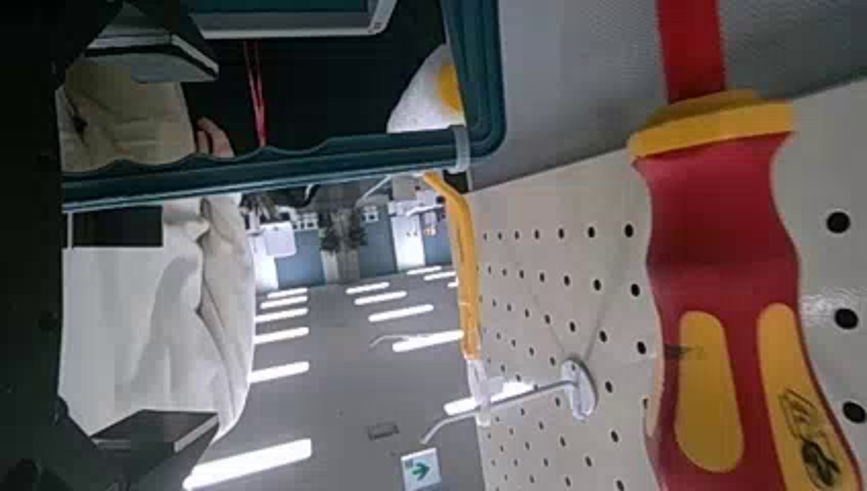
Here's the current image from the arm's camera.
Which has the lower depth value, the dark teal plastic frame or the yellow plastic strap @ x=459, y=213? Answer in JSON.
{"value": "dark teal plastic frame"}
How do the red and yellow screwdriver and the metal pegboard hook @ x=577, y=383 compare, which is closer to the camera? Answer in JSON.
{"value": "red and yellow screwdriver"}
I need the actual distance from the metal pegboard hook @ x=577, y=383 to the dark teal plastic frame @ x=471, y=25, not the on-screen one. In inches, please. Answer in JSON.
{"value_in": 8.4}
